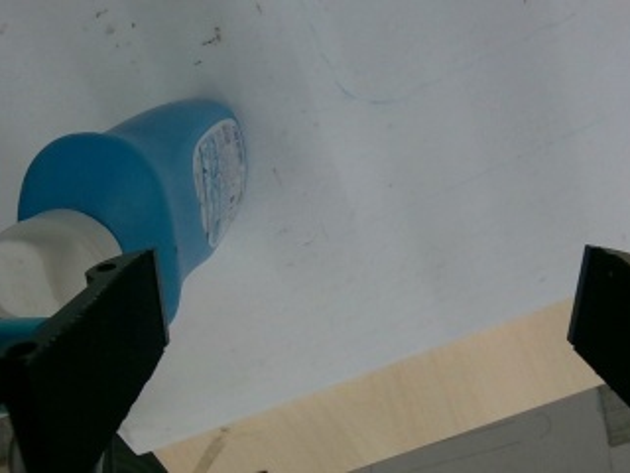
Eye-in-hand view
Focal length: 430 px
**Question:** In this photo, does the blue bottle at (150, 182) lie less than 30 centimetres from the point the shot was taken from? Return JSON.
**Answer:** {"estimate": true}

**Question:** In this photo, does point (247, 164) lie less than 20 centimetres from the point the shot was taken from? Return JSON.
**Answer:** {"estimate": false}

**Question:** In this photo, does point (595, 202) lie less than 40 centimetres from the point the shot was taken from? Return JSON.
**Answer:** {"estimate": true}

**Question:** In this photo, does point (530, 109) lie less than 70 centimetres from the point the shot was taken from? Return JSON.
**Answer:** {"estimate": true}

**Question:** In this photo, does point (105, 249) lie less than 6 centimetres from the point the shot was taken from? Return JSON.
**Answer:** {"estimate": false}

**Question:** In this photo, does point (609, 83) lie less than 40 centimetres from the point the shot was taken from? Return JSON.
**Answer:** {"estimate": true}

